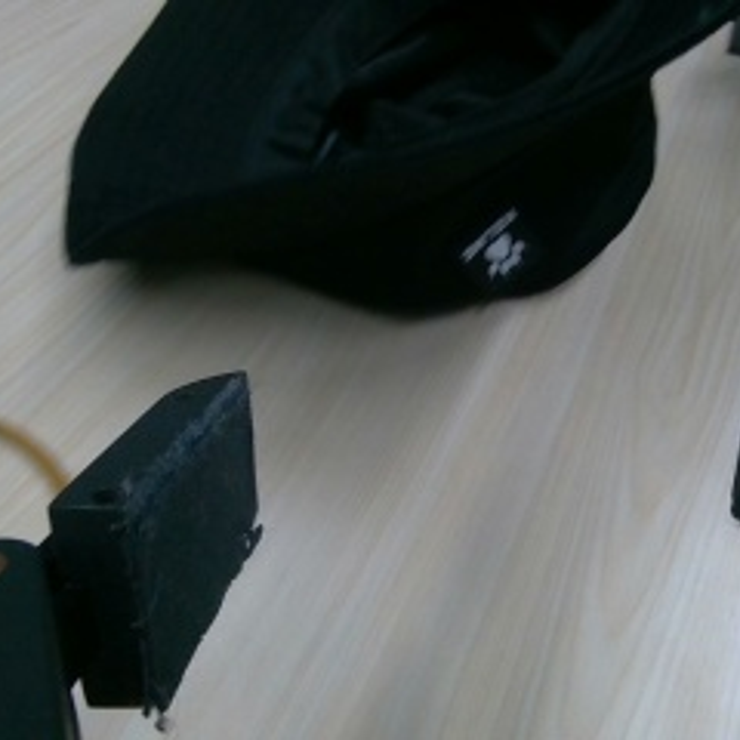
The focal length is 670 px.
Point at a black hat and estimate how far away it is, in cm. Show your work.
Position in the image: (245, 146)
Opposite edges: (75, 155), (652, 155)
Span in the image = 652 − 75 = 577 px
Real span ≈ 25.9 cm
Depth = focal length × real span ÷ span in the image = 670 × 25.9 ÷ 577 = 30.1 cm
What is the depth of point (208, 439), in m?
0.081
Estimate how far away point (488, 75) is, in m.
0.360
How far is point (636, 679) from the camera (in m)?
0.199
